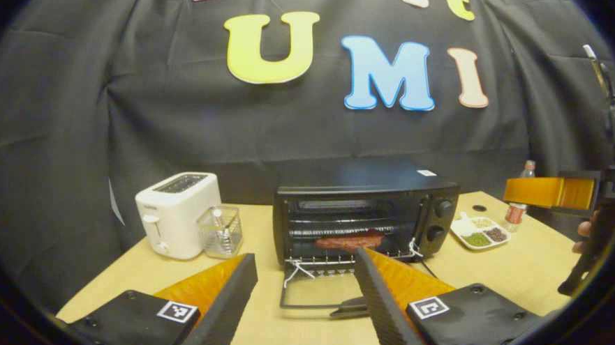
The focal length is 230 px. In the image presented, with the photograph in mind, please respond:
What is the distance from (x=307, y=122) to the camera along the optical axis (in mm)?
743

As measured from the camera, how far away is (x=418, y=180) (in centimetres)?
40.9

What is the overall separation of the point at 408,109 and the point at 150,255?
98.5 cm

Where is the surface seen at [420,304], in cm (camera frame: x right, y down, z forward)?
(4.8, 6.5, 6.9)

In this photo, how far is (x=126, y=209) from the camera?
0.741m

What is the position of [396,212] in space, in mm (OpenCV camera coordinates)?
(220, 116, 519)

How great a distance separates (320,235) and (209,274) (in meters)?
0.433

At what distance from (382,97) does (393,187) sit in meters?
0.507

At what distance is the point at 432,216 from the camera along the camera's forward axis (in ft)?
1.287

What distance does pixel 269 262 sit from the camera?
1.563 ft

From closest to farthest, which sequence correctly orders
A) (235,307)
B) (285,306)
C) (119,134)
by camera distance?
(235,307) < (285,306) < (119,134)

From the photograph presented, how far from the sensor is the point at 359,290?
1.201 feet

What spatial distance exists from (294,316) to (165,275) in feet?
0.988

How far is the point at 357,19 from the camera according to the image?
66.4 centimetres

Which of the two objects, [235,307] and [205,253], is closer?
[235,307]

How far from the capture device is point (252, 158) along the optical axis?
0.760 m

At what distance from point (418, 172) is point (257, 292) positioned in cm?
44.6

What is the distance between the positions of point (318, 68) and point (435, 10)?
0.735m

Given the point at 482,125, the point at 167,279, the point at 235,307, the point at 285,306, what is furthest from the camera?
the point at 482,125

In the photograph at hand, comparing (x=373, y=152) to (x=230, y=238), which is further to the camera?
(x=373, y=152)

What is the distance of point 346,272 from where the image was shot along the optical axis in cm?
42.7

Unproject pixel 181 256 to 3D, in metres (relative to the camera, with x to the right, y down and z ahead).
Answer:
(-0.297, 0.239, 0.439)

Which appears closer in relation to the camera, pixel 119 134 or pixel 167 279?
pixel 167 279
